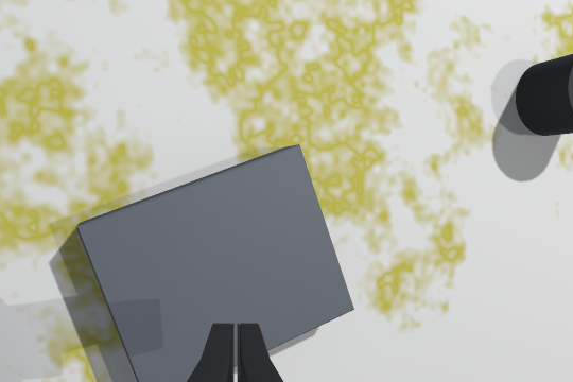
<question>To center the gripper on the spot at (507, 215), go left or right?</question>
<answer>right</answer>
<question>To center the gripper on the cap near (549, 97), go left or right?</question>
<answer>right</answer>
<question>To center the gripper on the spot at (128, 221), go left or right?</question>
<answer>left</answer>
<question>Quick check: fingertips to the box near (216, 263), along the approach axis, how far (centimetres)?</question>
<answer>4.4 cm</answer>
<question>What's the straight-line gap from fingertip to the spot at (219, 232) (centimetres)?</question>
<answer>5.6 cm</answer>
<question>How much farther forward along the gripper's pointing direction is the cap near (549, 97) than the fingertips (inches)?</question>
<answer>3.7 in</answer>
